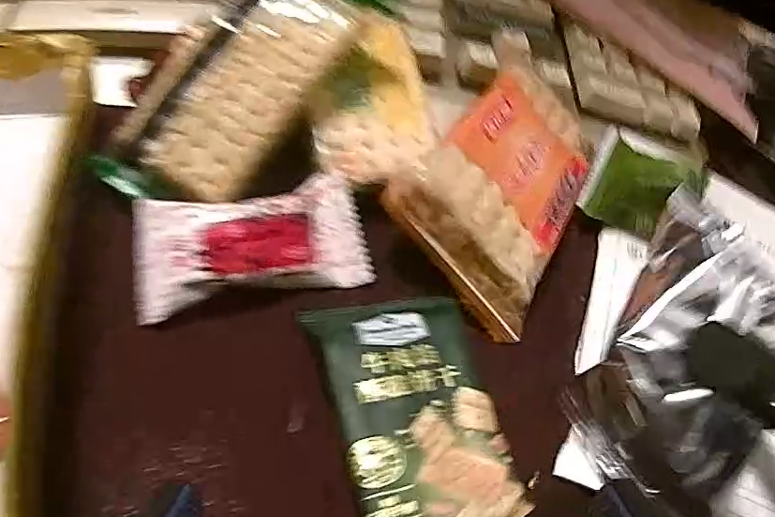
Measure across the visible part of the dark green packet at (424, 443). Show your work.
Real size ≈ 4.5 cm
Opposite edges: (347, 464), (497, 424)
Size in the image = √((497 − 347)² + (464 − 424)²) = 155 px
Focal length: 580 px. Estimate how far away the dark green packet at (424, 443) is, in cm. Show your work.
Depth = focal length × real size / size in the image = 580 × 4.5 / 155 = 16.8 cm
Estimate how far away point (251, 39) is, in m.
0.170
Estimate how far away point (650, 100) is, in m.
0.256
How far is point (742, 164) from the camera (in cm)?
27.9
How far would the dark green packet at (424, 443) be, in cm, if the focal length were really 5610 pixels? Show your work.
Depth = focal length × real size / size in the image = 5610 × 4.5 / 155 = 162.9 cm
